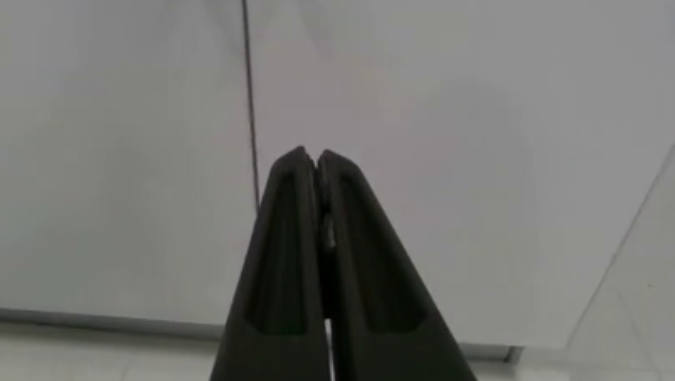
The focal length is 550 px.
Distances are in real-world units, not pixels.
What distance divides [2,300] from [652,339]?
3.083ft

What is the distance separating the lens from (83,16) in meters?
0.452

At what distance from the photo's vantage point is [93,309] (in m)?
0.710

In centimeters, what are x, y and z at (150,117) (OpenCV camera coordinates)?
(-18.1, -7.0, 51.6)

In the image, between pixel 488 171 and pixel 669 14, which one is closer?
pixel 669 14

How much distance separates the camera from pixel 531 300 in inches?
26.14

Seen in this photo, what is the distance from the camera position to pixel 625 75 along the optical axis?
0.485 meters

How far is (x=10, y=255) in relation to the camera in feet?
2.135

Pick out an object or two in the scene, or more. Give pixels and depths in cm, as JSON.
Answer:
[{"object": "double cabinet doors", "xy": [246, 49], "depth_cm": 47.5}]

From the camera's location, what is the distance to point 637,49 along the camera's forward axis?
0.471m

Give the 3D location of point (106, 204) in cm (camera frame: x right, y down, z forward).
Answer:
(-25.7, 1.7, 59.0)

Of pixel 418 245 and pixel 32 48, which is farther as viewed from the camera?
pixel 418 245

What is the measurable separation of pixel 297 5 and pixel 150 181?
0.248 m

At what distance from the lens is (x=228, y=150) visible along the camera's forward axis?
54.1 cm

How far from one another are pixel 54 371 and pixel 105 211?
32.3cm

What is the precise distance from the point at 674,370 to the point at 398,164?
587mm

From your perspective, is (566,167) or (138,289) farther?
(138,289)

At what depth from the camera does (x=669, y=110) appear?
0.506 metres
